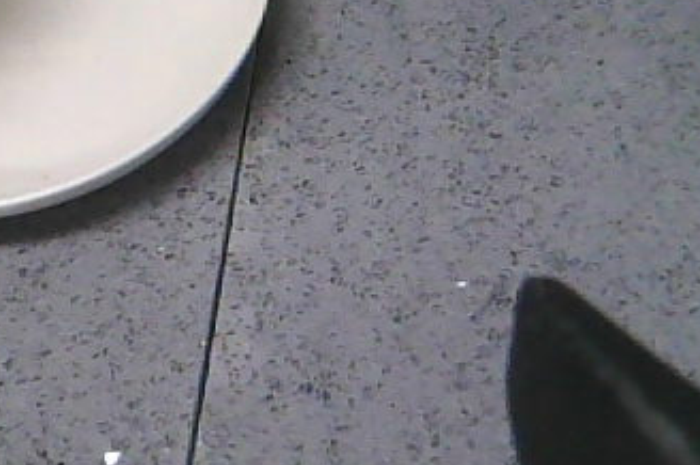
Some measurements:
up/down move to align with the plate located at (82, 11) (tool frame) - 45 mm down.
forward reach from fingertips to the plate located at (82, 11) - 287 mm.
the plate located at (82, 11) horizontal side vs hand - Left.
